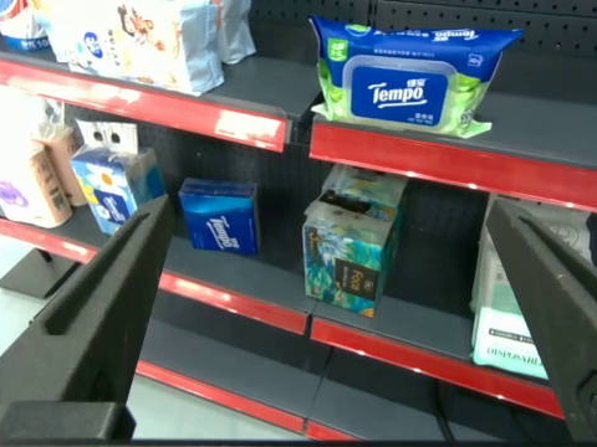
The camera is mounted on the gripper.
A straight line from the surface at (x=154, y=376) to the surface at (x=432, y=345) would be 0.79 m long.
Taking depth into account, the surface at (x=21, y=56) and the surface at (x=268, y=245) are 0.54 m apart.
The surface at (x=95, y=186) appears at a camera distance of 0.83 m.
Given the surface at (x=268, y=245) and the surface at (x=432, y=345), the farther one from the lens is the surface at (x=268, y=245).
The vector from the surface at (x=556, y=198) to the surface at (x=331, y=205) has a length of 0.32 m.
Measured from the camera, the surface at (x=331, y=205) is 0.65 m away.
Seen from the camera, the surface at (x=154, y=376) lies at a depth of 1.11 m.
